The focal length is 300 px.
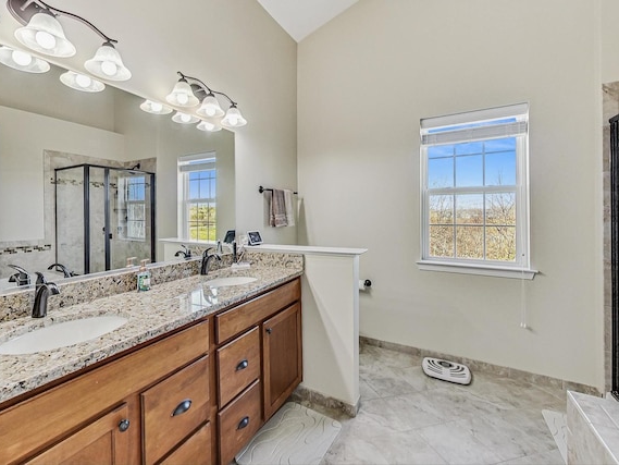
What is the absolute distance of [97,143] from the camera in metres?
1.46

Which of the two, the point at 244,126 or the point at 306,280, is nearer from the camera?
the point at 306,280

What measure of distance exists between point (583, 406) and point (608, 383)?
1261mm

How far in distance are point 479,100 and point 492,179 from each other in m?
0.63

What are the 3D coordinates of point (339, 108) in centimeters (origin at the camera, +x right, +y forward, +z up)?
(29, 300, 123)

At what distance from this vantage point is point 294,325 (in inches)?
78.7

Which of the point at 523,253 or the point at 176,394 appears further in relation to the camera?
the point at 523,253

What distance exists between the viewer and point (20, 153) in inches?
46.9

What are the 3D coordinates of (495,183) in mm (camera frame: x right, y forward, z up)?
(1495, 2494, 395)

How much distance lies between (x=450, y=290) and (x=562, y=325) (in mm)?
753

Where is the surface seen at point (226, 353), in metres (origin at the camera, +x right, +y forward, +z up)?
(-0.39, 1.39, -0.57)

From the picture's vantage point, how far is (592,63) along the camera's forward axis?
2.11 meters

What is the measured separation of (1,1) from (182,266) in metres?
1.41

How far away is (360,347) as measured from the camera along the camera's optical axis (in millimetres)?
2918

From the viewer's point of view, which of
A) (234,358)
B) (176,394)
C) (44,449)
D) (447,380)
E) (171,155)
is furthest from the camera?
(447,380)

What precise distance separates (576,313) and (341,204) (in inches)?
77.8

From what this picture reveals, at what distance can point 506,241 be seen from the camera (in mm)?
2482

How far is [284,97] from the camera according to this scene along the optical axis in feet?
9.85

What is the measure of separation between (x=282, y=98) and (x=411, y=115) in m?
1.24

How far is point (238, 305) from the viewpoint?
58.0 inches

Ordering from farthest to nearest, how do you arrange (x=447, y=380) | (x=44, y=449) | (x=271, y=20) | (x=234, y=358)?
(x=271, y=20) > (x=447, y=380) > (x=234, y=358) > (x=44, y=449)

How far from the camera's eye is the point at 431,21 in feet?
8.52

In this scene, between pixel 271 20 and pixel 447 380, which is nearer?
pixel 447 380
